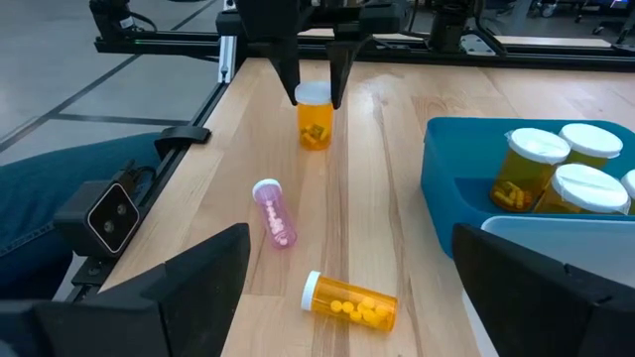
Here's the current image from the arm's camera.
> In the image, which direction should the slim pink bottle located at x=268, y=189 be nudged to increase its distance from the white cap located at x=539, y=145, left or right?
left
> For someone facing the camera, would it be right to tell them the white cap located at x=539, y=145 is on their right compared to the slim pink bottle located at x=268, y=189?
no
